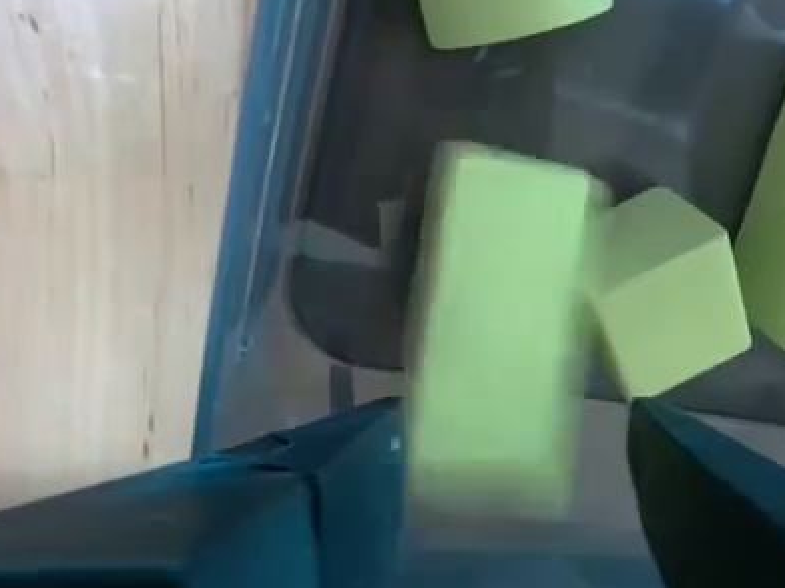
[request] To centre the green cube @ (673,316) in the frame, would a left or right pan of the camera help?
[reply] right
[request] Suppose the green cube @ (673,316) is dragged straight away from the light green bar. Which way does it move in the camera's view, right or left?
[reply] right
